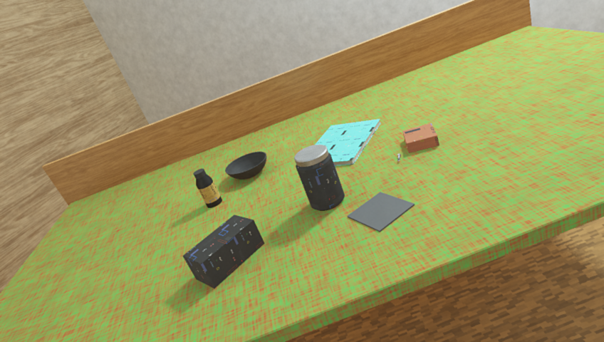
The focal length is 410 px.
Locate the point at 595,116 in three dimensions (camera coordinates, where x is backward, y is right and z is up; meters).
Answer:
(-0.846, 0.606, 0.112)

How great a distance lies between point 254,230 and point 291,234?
0.253 feet

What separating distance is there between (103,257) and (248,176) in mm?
419

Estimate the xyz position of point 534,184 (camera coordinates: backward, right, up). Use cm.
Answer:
(-72.2, 40.9, -2.3)

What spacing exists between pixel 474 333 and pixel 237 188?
3.150 feet

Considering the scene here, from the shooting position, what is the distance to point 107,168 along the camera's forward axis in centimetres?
149.4

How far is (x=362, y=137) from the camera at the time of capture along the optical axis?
1115 millimetres

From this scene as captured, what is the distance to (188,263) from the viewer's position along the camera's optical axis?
2.589ft

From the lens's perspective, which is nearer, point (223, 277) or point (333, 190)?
point (223, 277)

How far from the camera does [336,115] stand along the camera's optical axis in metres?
1.388

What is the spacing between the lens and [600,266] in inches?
57.79

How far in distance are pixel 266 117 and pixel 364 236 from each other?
860 millimetres

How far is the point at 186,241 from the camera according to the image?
0.967 meters

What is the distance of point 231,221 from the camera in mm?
841

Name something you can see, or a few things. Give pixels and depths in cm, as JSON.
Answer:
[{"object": "bottle", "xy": [207, 189], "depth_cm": 105.7}, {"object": "jar", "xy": [319, 177], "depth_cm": 83.6}, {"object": "box", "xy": [224, 250], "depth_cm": 77.5}]

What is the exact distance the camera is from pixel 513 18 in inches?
59.82

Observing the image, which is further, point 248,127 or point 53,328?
point 248,127

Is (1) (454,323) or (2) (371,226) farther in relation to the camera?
(1) (454,323)
